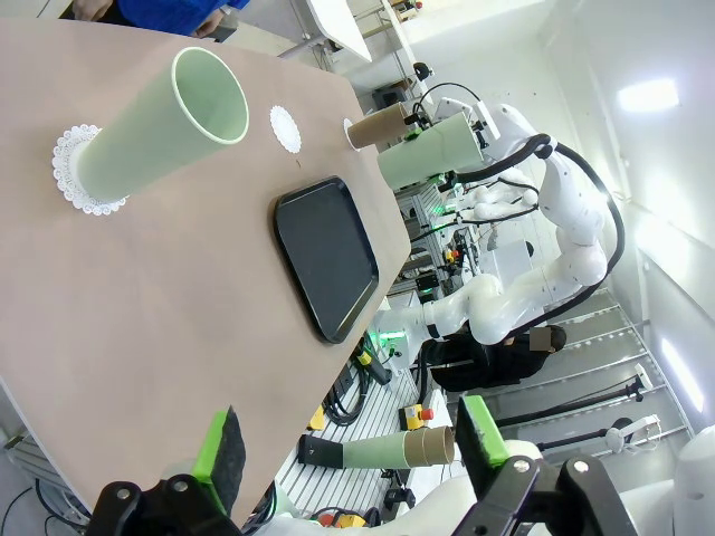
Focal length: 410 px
- For the log: distance between the spot at <263, 508> and the spot at <636, 72>? In metres, please. Number only.
= 4.034
- Give an estimate of the distance between the spot at <656, 299> and the spot at <56, 371>. In metres, please. Number only.
= 4.686
- depth of the spot at <656, 299>
In metres, please. Number only.
= 3.411
- What's the camera depth reading for the spot at <636, 72>? In metres, please. Number only.
= 2.628
- Which is farther away in this picture, the spot at <637, 141> or the spot at <28, 115>?
= spot at <637, 141>
